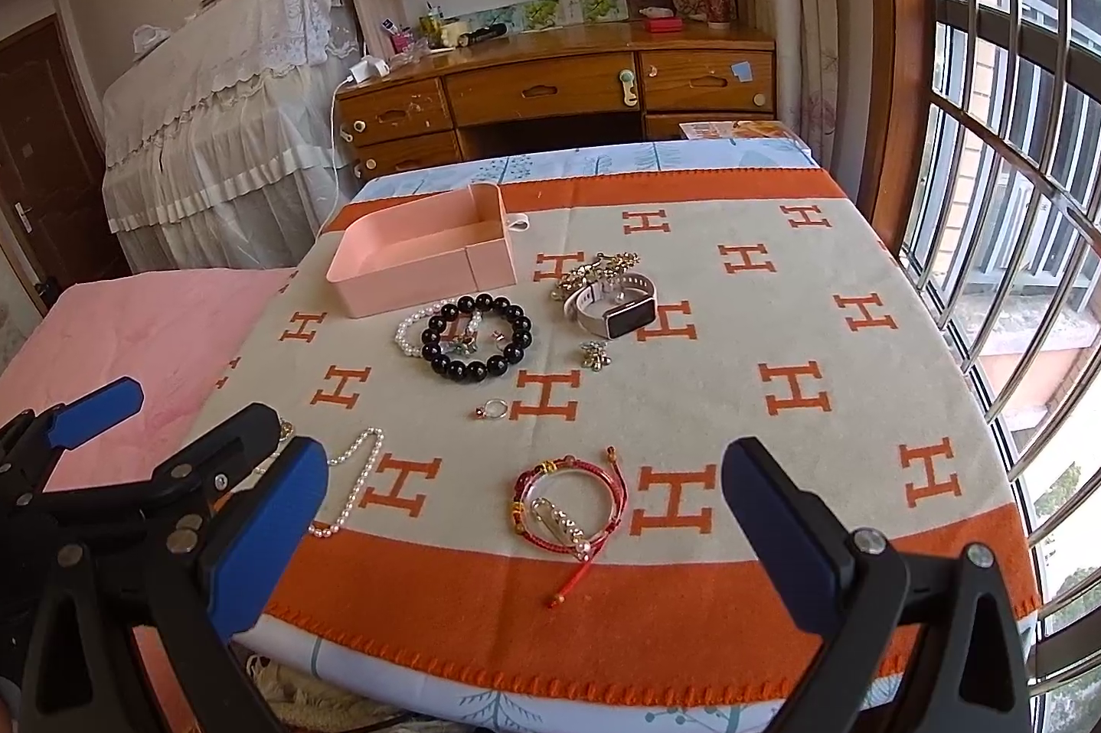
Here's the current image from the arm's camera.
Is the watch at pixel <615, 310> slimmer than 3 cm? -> No.
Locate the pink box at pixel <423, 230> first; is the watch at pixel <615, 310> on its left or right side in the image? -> Right.
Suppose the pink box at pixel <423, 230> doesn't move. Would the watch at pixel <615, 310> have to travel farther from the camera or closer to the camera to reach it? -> Farther.
